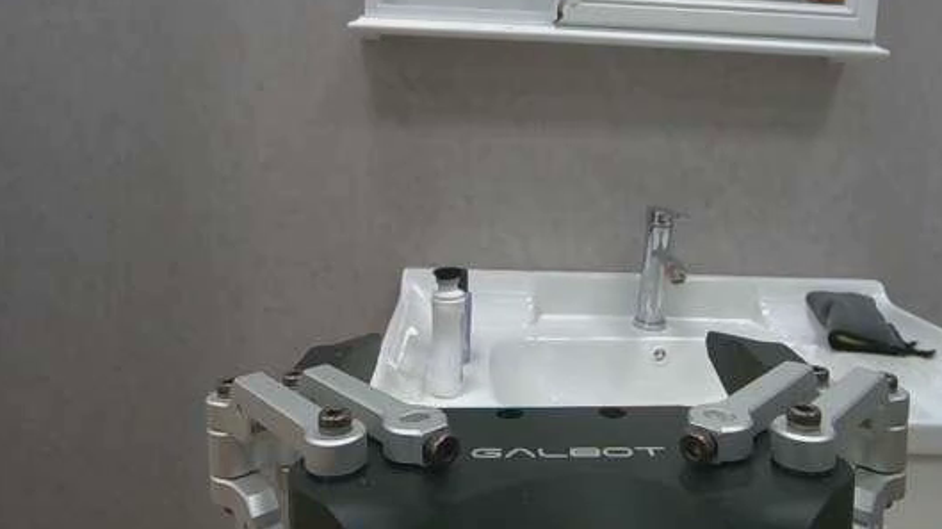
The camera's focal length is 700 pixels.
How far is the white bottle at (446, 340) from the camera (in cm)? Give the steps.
Real size ~ 12.9 cm
Endpoints: (443, 396), (450, 280)
Size in pixels = sqrt((450 - 443)**2 + (396 - 280)**2) = 116 px
Distance from the camera = focal length * real size / size in pixels = 700 * 12.9 / 116 = 77.8 cm
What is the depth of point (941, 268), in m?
1.175
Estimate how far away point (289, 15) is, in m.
1.062
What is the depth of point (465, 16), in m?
1.039
